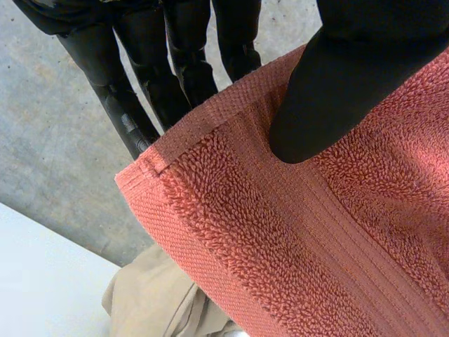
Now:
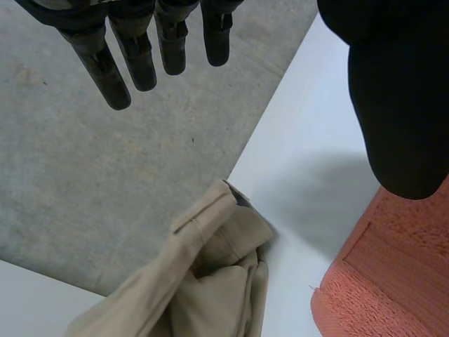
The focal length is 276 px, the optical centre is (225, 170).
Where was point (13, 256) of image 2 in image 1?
[35, 215]
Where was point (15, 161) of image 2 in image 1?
[53, 132]
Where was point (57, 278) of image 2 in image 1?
[69, 239]
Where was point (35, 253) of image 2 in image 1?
[54, 215]
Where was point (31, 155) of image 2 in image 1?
[67, 129]
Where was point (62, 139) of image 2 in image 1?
[97, 120]
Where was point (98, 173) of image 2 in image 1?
[122, 154]
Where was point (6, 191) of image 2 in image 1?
[40, 157]
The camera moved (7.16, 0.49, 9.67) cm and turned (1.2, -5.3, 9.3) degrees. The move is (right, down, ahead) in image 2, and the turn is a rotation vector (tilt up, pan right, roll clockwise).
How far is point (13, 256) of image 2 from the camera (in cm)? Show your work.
Same point in image 1: (35, 215)
Lens distortion: small
Corrected for the turn = (35, 215) rotated by (-1.2, 5.3, -9.3) degrees = (79, 245)
Disparity in x = 79 - 13 = 66 px
Pixels from centre = 79 - 225 = -146 px
Depth = (focal length * move right - pixels from centre * move ahead) / disparity = (276 * 7.16 - (-146) * 9.67) / 66 = (1976.16 - (-1411.82)) / 66 = 3387.98 / 66 = 51.3 cm
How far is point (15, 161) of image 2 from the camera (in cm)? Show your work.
Same point in image 1: (53, 132)
Lens distortion: small
Corrected for the turn = (53, 132) rotated by (-1.2, 5.3, -9.3) degrees = (84, 164)
Disparity in x = 84 - 15 = 69 px
Pixels from centre = 84 - 225 = -141 px
Depth = (focal length * move right - pixels from centre * move ahead) / disparity = (276 * 7.16 - (-141) * 9.67) / 69 = (1976.16 - (-1363.47)) / 69 = 3339.63 / 69 = 48.4 cm
